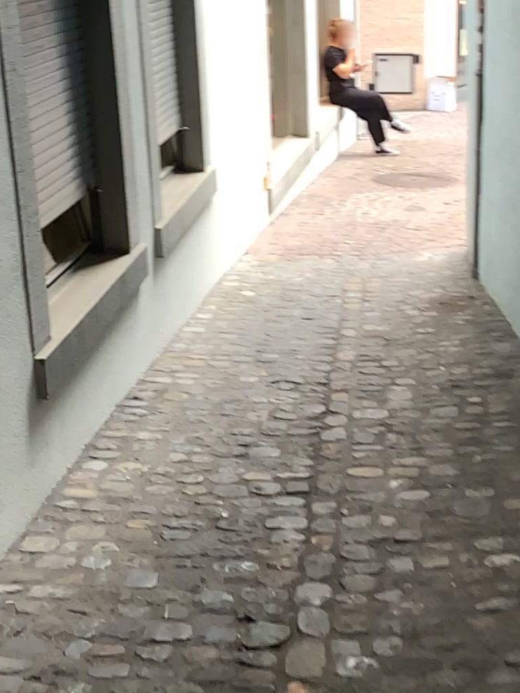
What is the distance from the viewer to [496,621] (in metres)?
2.77

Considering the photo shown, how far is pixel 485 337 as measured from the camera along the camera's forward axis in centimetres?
493

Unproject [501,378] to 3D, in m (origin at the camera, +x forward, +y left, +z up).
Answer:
(4.41, -0.98, -0.13)

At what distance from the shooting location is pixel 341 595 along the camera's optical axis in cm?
294

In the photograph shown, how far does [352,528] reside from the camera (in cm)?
328

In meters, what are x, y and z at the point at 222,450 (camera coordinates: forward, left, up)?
(3.85, 0.13, -0.36)

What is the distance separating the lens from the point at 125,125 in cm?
425

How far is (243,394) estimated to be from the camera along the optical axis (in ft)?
14.4

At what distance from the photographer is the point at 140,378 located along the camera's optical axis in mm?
4519

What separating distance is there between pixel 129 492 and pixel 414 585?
102 cm

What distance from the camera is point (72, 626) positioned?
2.86 m

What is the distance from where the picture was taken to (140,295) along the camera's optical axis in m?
4.48

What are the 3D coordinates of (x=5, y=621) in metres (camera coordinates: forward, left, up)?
(2.87, 0.63, -0.68)
